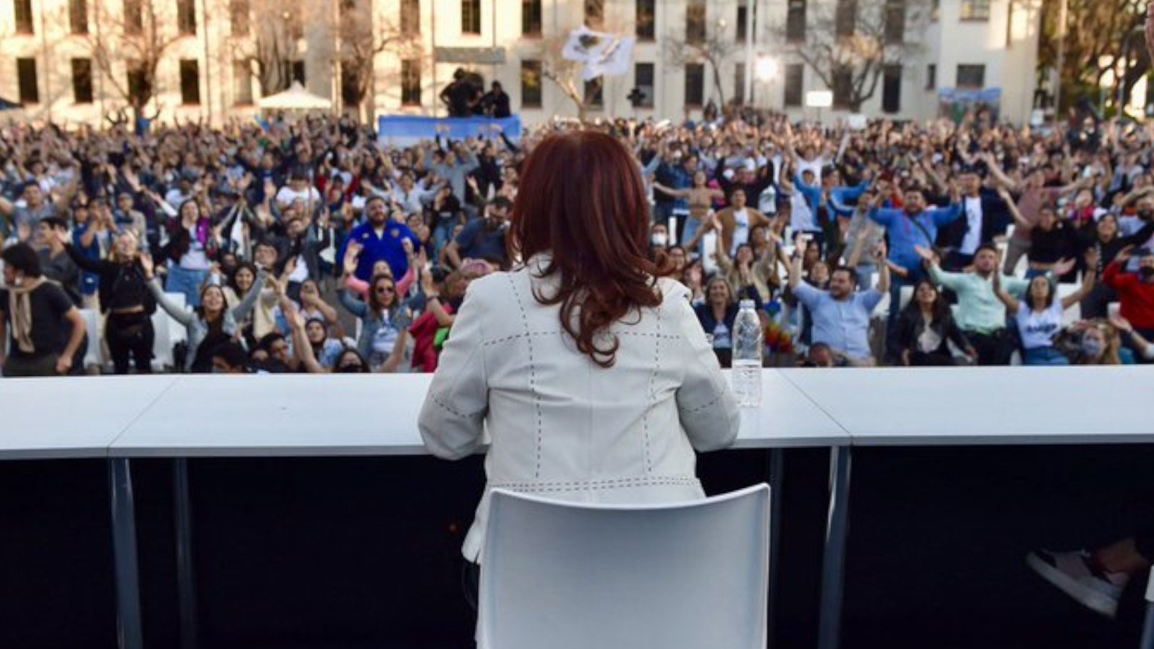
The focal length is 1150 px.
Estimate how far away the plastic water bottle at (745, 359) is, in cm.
300.0
